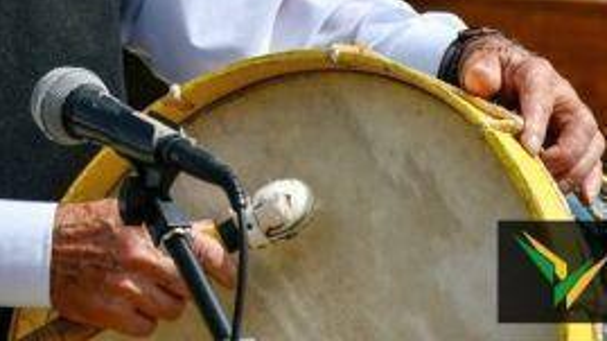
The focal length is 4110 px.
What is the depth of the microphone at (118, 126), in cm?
442.7
